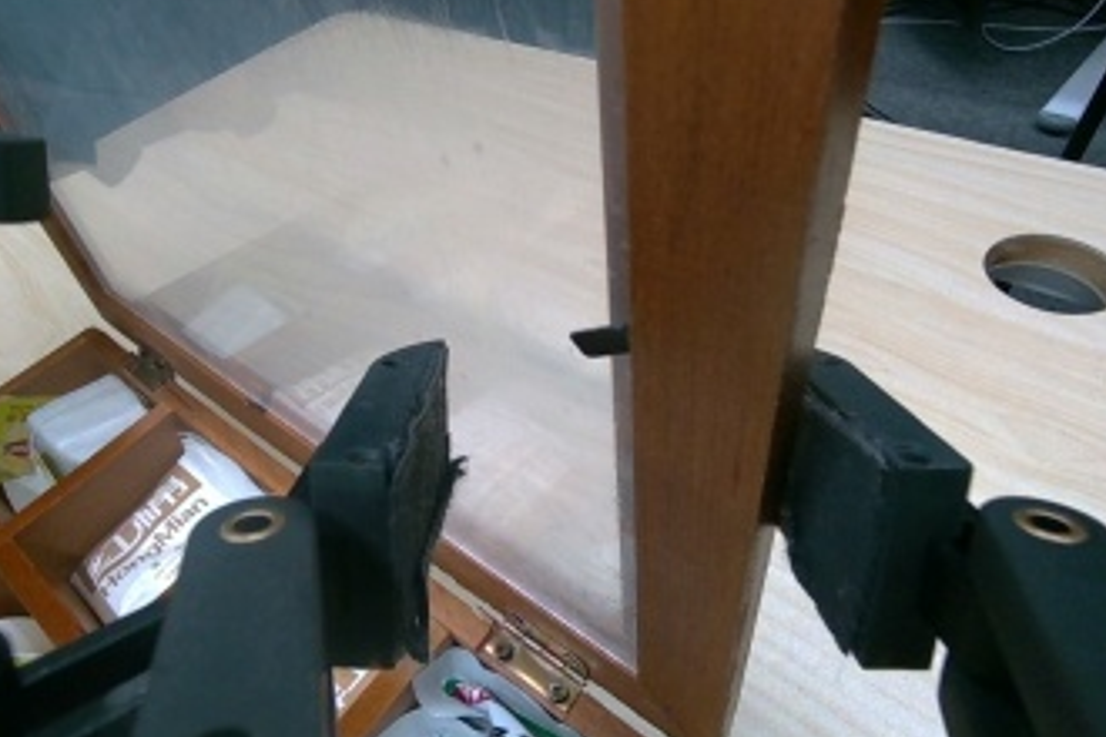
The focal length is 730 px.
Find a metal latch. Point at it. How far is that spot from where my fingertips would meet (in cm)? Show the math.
Where the fingertips would meet: at (595, 390), depth: about 11.2 cm
Metal latch: at (521, 654), depth: about 16.6 cm
Ahead = object depth - fingertip depth = 16.6 - 11.2 = 5.4 cm
Right of the fingertips: about -1.3 cm
Down from the fingertips: about 6.4 cm
Straight-line distance = sqrt(ahead^2 + right^2 + down^2) = sqrt(5.4^2 + (-1.3)^2 + 6.4^2) = 8.5 cm
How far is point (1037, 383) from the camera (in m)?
0.259
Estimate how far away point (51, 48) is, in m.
0.164
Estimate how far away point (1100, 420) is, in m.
0.246
